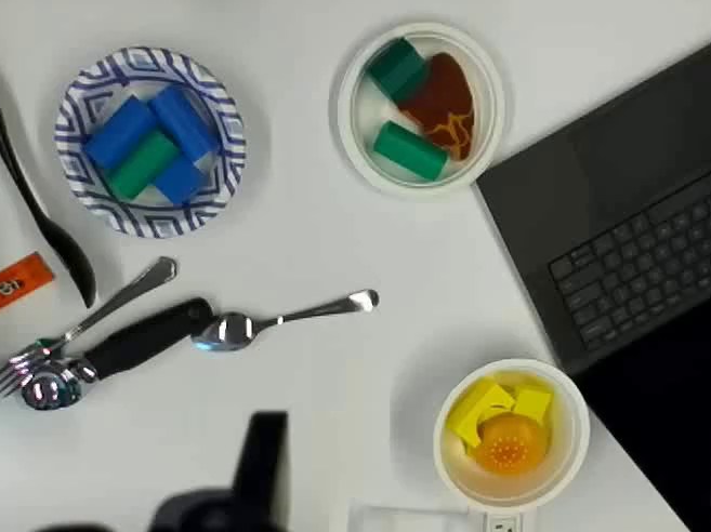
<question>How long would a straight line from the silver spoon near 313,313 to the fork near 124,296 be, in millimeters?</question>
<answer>I get 170 millimeters.</answer>
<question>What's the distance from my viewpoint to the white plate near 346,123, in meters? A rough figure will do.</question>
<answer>0.69 meters or so.</answer>
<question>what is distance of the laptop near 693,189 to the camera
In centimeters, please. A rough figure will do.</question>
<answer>The camera is 77 centimeters from the laptop near 693,189.</answer>
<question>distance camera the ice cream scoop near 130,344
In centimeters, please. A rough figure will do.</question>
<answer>Looks like 70 centimeters.</answer>
